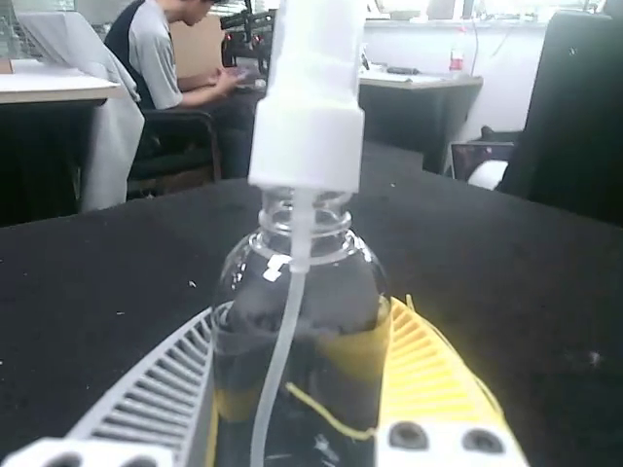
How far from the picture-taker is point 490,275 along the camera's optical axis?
0.958 ft

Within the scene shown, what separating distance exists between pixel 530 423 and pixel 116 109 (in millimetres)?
1459

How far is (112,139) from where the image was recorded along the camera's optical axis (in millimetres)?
1392

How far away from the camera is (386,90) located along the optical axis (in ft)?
6.98

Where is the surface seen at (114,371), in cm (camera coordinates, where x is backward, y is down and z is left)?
(-19.5, 6.3, 8.1)

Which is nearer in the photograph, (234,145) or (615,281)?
(615,281)

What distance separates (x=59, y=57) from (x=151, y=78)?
30.0 cm

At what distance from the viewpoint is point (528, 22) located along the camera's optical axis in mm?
1949

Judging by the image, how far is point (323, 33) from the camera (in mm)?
83

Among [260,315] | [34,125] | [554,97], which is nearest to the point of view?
[260,315]

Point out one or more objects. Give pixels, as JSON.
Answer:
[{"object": "clear bottle", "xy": [297, 282]}]

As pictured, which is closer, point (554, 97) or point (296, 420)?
point (296, 420)

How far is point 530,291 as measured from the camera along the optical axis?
0.906 feet

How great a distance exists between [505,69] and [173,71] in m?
1.48

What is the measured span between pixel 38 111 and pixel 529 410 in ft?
4.37

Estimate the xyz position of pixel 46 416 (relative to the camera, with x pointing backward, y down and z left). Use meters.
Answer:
(-0.172, 0.073, 0.098)

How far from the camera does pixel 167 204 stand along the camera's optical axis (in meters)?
0.37

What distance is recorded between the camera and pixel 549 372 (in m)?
0.21
